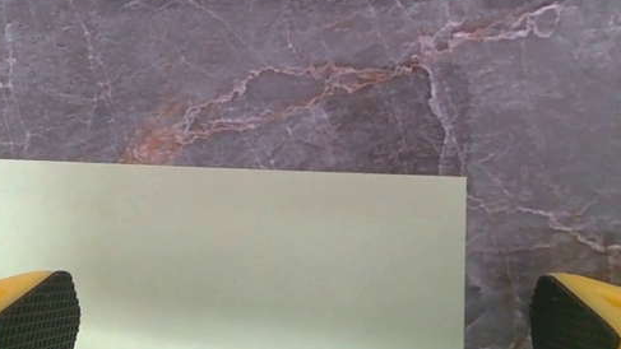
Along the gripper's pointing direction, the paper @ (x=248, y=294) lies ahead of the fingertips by 0.008 m.
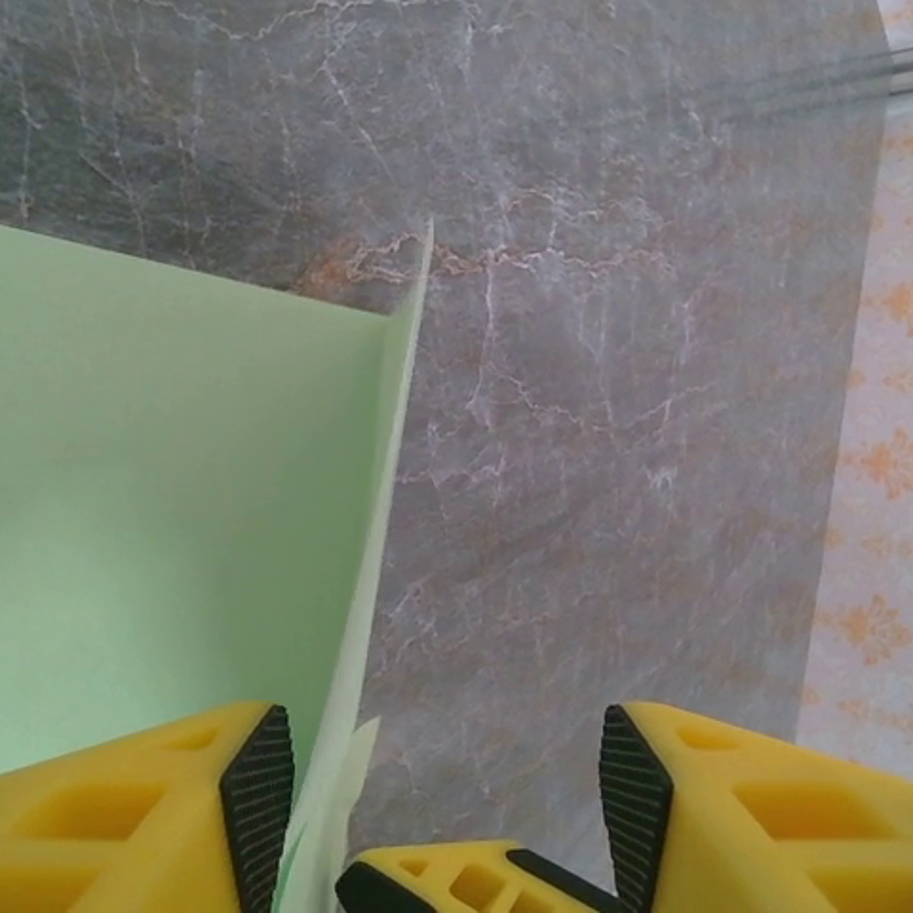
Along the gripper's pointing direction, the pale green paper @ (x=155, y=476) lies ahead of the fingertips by 0.053 m.
